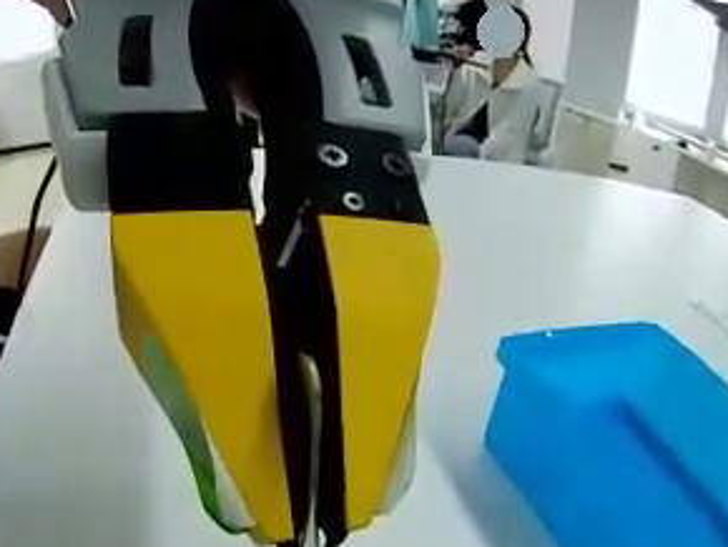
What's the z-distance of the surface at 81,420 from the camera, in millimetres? 212 millimetres
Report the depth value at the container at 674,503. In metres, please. 0.210 metres
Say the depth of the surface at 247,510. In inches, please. 2.6 inches
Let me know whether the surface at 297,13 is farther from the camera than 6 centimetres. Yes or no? yes
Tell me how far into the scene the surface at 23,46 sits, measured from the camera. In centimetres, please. 345.9 centimetres
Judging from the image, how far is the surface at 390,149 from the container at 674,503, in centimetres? 22.6 centimetres
